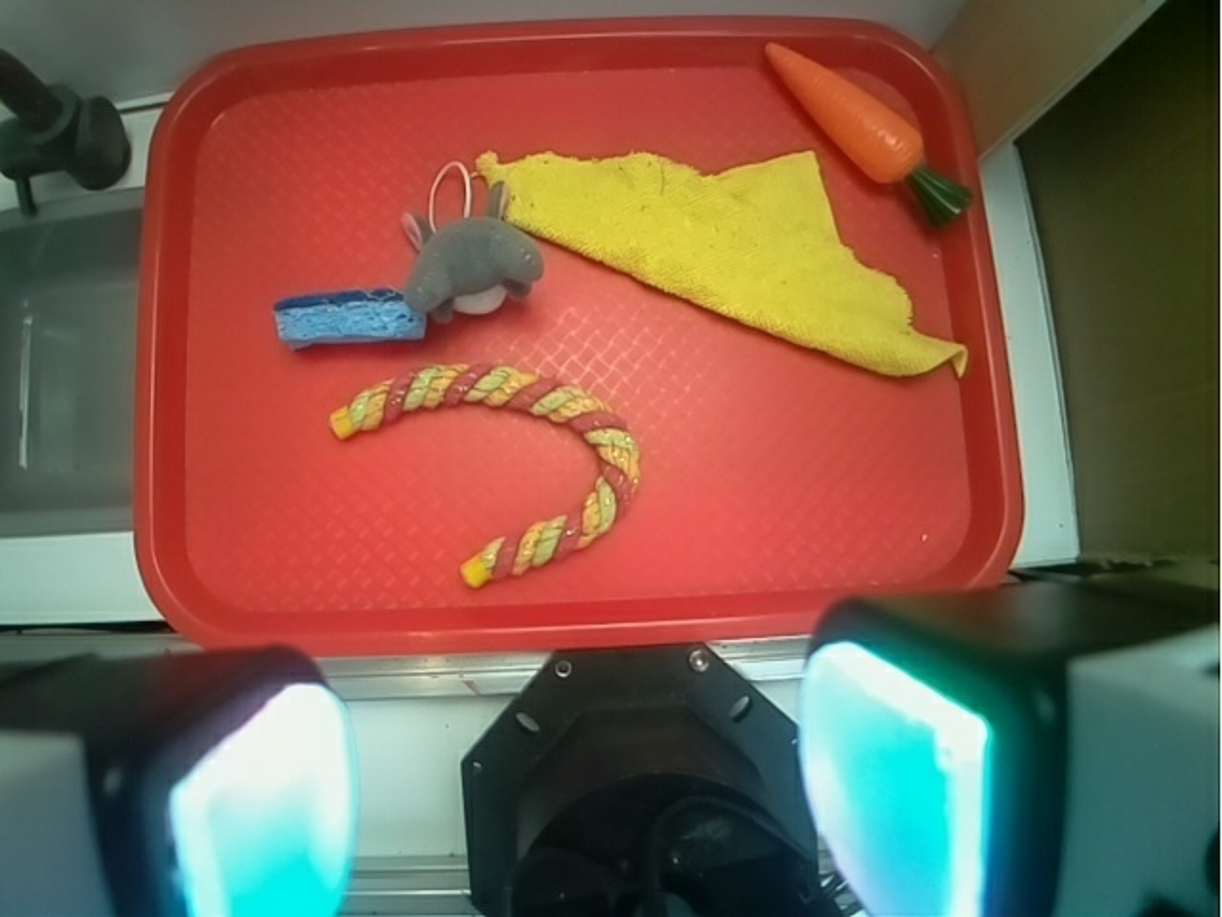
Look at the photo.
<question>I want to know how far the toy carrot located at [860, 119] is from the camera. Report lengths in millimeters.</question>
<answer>290 millimeters</answer>
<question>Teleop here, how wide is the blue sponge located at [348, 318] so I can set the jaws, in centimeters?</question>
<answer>2.3 centimeters</answer>
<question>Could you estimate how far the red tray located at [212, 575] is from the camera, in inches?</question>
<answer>11.0 inches</answer>
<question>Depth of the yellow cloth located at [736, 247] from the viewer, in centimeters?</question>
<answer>28.6 centimeters</answer>
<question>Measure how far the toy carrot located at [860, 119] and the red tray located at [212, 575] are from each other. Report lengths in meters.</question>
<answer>0.371 meters</answer>
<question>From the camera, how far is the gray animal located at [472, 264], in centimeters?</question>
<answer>25.4 centimeters</answer>
